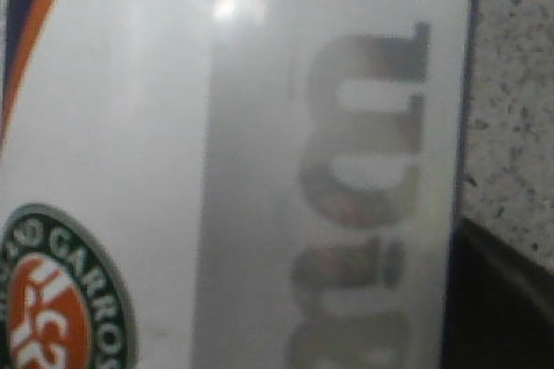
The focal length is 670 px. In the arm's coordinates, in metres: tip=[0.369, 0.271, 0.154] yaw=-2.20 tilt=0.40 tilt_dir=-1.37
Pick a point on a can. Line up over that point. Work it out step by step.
Can: at (236, 31)
Going straight down, the gripper lands at: (211, 274)
Gap right in the picture ≈ -0.008 m, after correcting for the viewing angle (in raw pixels, the point is right of the landing spot)
Gap up in the picture ≈ 0.041 m
Picture right, in the arm's axes = (cos(yaw), sin(yaw)) = (cos(-2.20), sin(-2.20)) = (-0.589, -0.808)
Picture up, in the arm's axes = (-sin(yaw), cos(yaw)) = (0.808, -0.589)
Move = gap right * picture right + gap up * picture up = -0.008 * (-0.589, -0.808) + 0.041 * (0.808, -0.589) = (0.038, -0.018) m
New position = tip + move = (0.369, 0.271) + (0.038, -0.018) = (0.407, 0.253) m
Length of the move = sqrt(0.038^2 + (-0.018)^2) = 0.042 m
Lined up already (within 0.02 m)? 0.042 >= 0.02, so no
